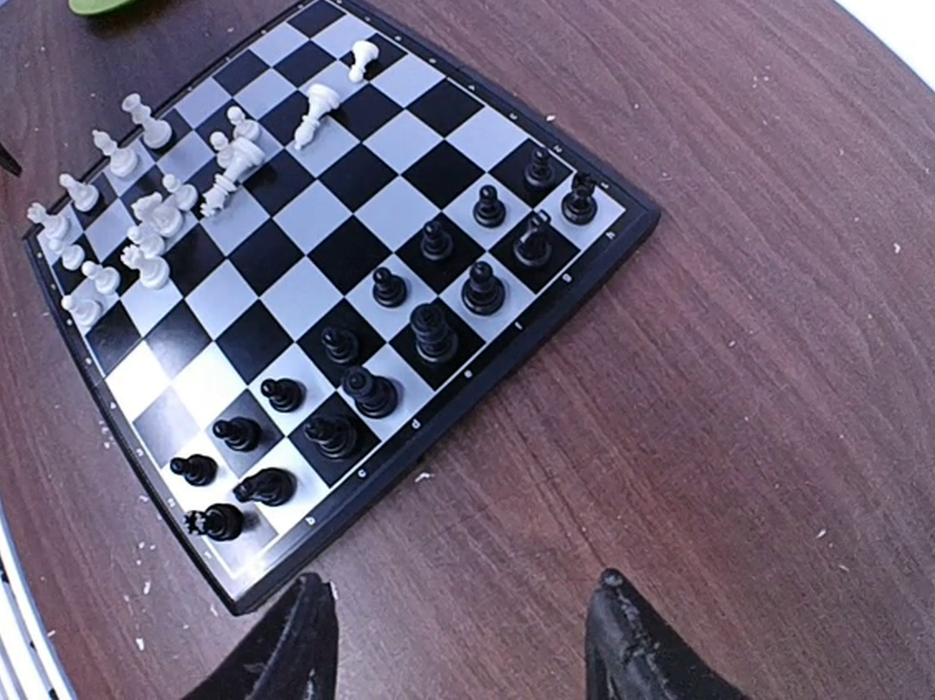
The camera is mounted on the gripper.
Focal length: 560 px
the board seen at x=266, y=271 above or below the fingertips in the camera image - above
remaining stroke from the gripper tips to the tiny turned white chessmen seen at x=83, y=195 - 23.1 centimetres
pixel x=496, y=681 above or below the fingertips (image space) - below
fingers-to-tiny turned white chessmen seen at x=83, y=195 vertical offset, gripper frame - 2.9 centimetres up
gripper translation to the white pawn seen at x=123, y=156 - 20.5 centimetres left, 4.8 centimetres up, 24.8 centimetres forward
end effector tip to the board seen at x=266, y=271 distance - 21.3 centimetres
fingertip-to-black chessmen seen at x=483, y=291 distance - 15.7 centimetres
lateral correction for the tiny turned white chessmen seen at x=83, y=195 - left
